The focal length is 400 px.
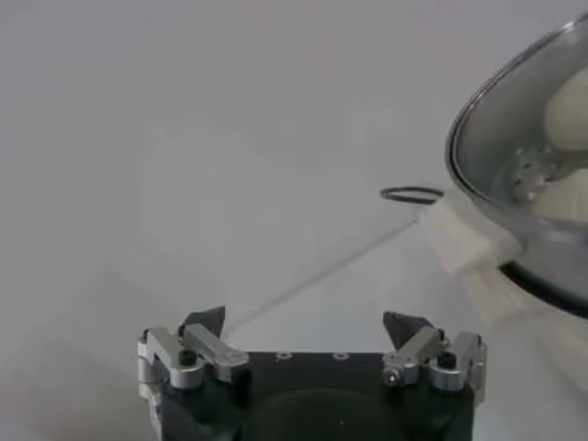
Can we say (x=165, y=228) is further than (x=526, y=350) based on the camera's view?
Yes

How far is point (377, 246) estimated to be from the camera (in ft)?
2.149

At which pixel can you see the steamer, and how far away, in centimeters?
[570, 270], 22.4 centimeters

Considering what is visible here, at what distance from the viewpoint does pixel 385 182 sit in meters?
0.604

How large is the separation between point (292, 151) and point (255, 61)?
0.132 meters

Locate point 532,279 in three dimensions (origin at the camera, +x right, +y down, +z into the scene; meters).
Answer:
(0.158, 0.039, 0.263)

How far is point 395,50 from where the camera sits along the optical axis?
51.8 cm

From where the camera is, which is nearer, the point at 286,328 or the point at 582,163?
the point at 582,163

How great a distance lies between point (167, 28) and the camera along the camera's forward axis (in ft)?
1.630

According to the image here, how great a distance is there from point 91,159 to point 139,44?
7.12 inches

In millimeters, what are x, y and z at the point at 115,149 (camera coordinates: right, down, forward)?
(-259, -103, 564)

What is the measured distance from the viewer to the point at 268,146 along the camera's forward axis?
572 millimetres

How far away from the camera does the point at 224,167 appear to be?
583 millimetres

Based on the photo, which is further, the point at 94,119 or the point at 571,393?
the point at 94,119

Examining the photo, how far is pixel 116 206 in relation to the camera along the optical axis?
603 mm

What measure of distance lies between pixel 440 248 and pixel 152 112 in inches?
17.13

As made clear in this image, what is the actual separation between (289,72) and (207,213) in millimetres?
243

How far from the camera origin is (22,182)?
1.900 feet
